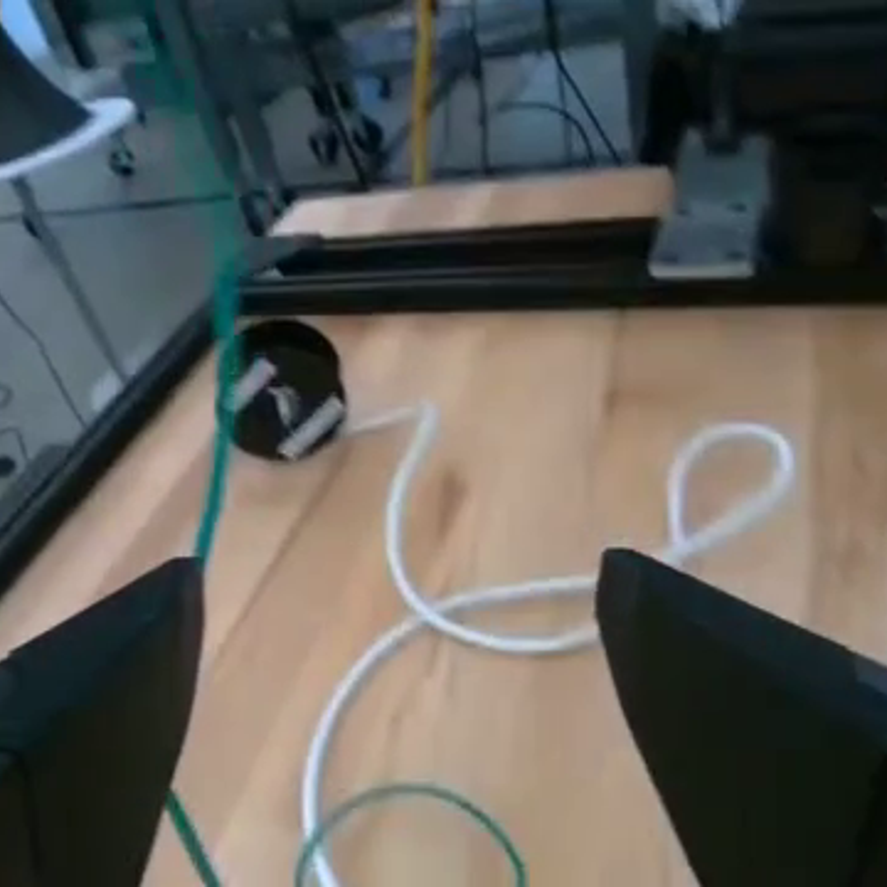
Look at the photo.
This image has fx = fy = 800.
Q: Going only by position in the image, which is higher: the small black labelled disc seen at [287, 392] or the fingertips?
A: The small black labelled disc seen at [287, 392].
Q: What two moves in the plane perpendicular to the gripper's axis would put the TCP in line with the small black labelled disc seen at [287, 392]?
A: Left by 3.7 centimetres / down by 5.5 centimetres.
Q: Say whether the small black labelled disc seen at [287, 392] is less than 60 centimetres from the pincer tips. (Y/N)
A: Y.
